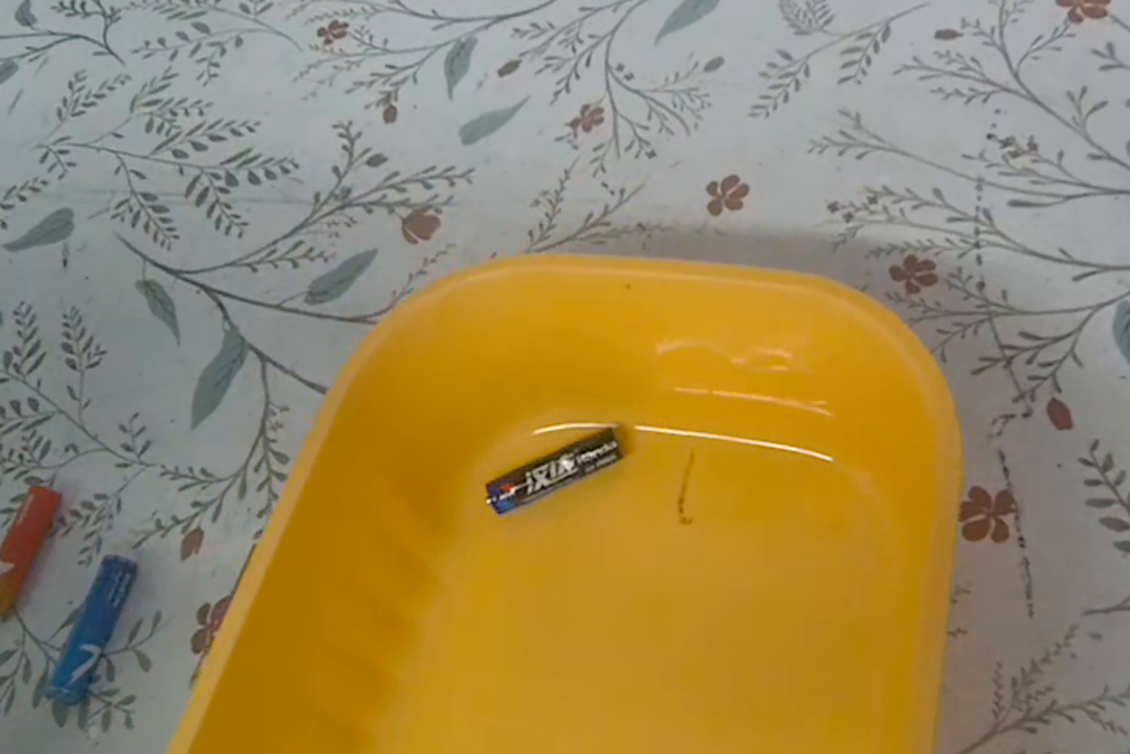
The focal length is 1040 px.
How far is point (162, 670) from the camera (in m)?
0.324
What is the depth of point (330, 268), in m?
0.398
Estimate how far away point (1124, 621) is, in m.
0.272
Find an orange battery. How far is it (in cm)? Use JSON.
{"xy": [38, 513], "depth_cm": 35.7}
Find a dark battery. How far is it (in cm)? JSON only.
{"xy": [586, 456], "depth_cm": 31.7}
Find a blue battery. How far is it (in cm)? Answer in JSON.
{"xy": [78, 669], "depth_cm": 32.3}
